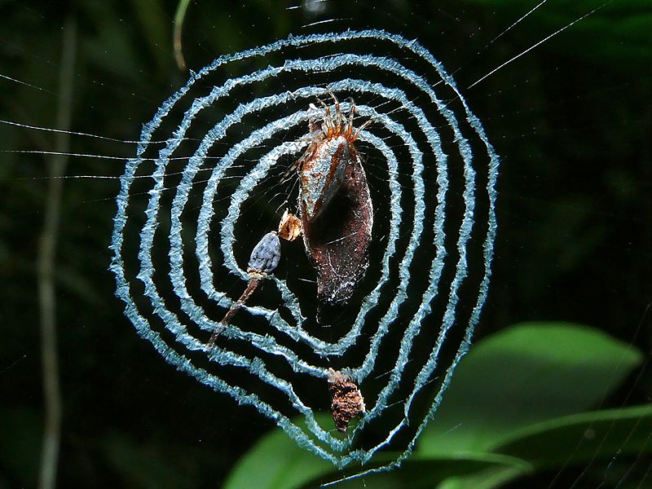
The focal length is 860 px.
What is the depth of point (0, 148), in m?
0.15
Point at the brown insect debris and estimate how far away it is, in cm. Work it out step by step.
Pixel: (344, 399)
Edge pixels: (340, 372), (345, 430)
Span in pixels = sqrt((345 - 340)^2 + (430 - 372)^2) = 58 px
Physical span: about 1.0 cm
Distance from the camera = focal length * physical span / span in pixels = 860 * 1.0 / 58 = 14.8 cm
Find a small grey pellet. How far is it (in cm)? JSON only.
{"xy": [266, 254], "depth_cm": 14.4}
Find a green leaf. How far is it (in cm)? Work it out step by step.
Pixel: (526, 383)
Edge pixels: (420, 440), (622, 342)
Span in pixels = sqrt((622 - 420)^2 + (440 - 342)^2) = 225 px
Physical span: about 4.1 cm
Distance from the camera = focal length * physical span / span in pixels = 860 * 4.1 / 225 = 15.7 cm
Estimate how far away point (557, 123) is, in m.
0.16
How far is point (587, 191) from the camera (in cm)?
16.4
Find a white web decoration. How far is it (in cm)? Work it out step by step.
Pixel: (395, 268)
Edge pixels: (304, 37), (323, 457)
Span in pixels = sqrt((323 - 304)^2 + (457 - 37)^2) = 420 px
Physical span: about 7.3 cm
Distance from the camera = focal length * physical span / span in pixels = 860 * 7.3 / 420 = 14.9 cm
